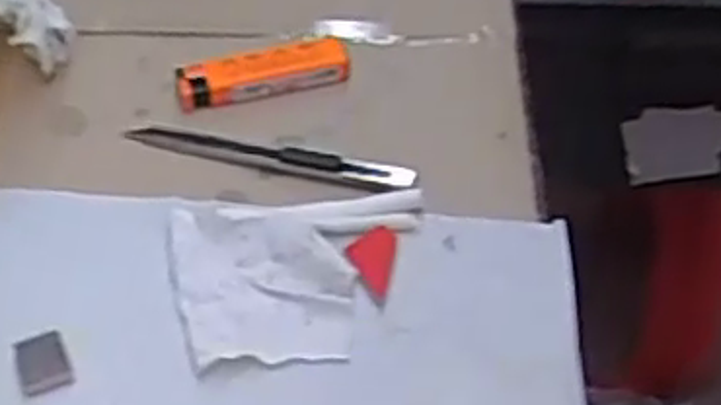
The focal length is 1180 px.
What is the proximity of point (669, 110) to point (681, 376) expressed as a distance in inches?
15.65

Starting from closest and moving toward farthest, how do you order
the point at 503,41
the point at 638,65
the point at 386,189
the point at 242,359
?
the point at 242,359 < the point at 386,189 < the point at 503,41 < the point at 638,65

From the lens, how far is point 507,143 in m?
0.531

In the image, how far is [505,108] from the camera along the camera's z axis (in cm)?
54.3

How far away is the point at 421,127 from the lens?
0.525m

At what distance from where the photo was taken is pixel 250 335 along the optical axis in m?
0.443

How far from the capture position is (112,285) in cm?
46.2

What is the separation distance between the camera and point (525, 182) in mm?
533

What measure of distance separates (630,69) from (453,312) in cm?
36.2

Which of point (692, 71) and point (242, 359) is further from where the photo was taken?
point (692, 71)

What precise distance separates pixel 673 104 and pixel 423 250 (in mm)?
374

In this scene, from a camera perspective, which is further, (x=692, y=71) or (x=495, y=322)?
(x=692, y=71)

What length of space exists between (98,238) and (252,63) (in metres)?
0.116

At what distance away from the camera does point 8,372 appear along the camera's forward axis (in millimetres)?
430

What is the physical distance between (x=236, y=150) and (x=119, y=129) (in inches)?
2.28

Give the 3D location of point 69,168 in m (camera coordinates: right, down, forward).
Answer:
(-0.130, -0.015, 0.520)

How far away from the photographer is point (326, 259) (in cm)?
46.2

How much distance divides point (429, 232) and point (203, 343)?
0.348 ft

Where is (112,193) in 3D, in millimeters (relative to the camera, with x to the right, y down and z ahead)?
(-108, -4, 507)

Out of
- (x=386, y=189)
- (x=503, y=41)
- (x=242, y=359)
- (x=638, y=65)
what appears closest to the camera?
(x=242, y=359)

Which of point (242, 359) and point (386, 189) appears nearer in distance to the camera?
point (242, 359)

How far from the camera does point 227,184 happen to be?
0.510m

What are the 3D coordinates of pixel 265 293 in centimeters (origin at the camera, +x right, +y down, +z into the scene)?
(-3.7, 3.5, 45.8)
